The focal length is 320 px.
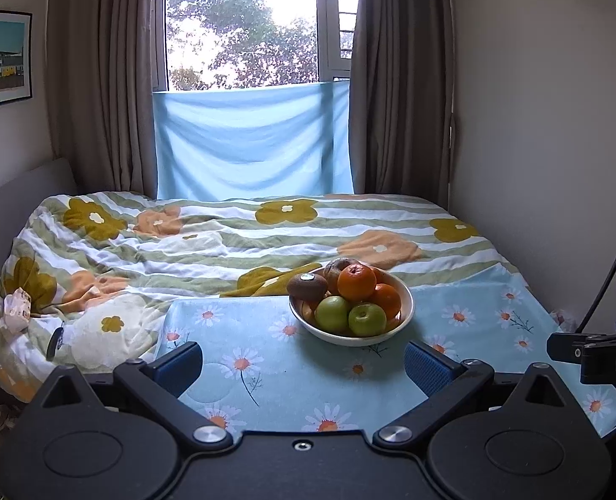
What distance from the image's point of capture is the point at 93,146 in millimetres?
1340

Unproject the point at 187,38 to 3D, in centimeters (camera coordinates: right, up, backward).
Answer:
(-65.1, 118.9, -135.9)

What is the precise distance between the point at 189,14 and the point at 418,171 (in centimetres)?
156.2

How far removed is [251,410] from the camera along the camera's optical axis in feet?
1.12

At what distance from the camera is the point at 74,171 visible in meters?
1.37

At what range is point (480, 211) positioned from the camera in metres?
1.32

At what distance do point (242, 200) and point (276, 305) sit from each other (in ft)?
3.30

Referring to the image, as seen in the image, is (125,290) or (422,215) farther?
(422,215)

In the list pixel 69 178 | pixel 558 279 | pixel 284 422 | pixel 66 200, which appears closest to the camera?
pixel 284 422

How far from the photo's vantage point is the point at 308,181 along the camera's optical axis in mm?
1775

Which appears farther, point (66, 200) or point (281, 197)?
point (281, 197)

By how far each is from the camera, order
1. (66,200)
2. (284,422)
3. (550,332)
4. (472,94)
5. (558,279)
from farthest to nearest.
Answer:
(472,94)
(66,200)
(558,279)
(550,332)
(284,422)

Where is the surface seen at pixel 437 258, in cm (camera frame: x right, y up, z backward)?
(42.9, -2.3, -98.2)

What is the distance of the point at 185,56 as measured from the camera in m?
1.41

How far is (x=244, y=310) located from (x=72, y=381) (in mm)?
448

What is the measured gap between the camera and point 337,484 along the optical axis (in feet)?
0.15

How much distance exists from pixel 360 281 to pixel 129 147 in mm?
1547

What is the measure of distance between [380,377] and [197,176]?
1.61m

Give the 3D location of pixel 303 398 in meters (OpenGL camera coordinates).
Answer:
(-0.005, -0.182, -0.357)

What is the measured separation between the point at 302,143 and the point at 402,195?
2.011 feet

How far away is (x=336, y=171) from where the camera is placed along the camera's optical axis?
5.849 feet

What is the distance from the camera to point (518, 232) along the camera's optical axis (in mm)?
1059

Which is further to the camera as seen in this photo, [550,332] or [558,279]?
[558,279]
